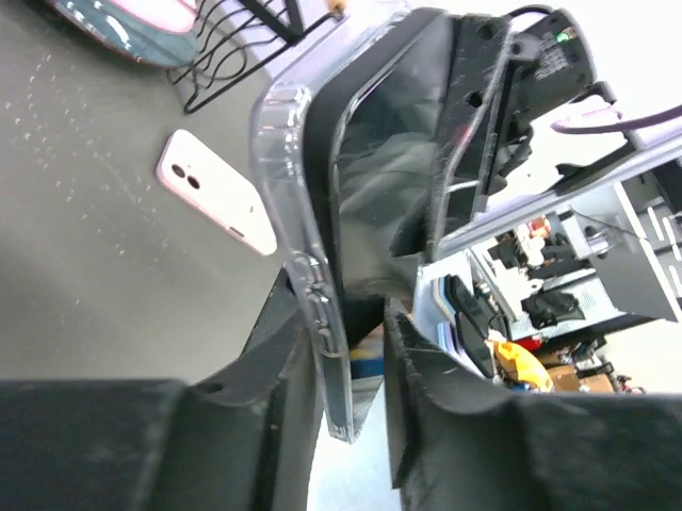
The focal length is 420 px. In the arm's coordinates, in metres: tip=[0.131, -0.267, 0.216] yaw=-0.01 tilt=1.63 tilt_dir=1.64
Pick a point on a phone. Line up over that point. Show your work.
Phone: pixel (374, 181)
Where the gripper would land: (72, 443)
Offset right in the picture ≈ -0.038 m (measured parallel to the ground, though from here the point appears right of the landing spot)
Offset up in the picture ≈ 0.000 m
Picture right, in the arm's axes = (cos(yaw), sin(yaw)) = (cos(-0.01), sin(-0.01)) = (1.000, -0.010)
Picture up, in the arm's axes = (-sin(yaw), cos(yaw)) = (0.010, 1.000)
Move = offset right × picture right + offset up × picture up = -0.038 × (1.000, -0.010) + 0.000 × (0.010, 1.000) = (-0.038, 0.000) m
Goal = tip + move = (0.131, -0.267) + (-0.038, 0.000) = (0.093, -0.267) m
Length of the move = √((-0.038)² + 0.000²) = 0.038 m
Lined up already (within 0.02 m)? 0.038 ≥ 0.02, so no
